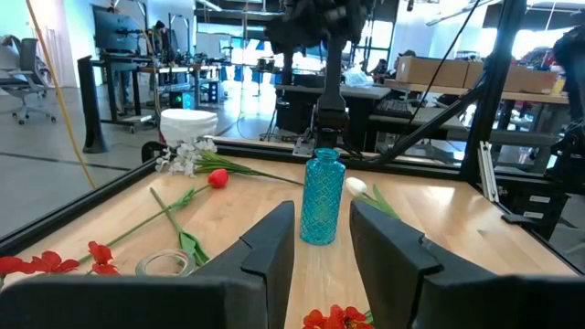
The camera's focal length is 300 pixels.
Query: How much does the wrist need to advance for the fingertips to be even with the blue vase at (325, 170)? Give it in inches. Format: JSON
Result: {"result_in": 10.6}
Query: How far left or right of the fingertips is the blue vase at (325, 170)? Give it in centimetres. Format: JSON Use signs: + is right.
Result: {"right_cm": 3.0}
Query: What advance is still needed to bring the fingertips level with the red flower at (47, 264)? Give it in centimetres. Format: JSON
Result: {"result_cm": 10.2}
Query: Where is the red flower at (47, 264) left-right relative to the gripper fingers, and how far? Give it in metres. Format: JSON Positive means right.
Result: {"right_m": -0.214}
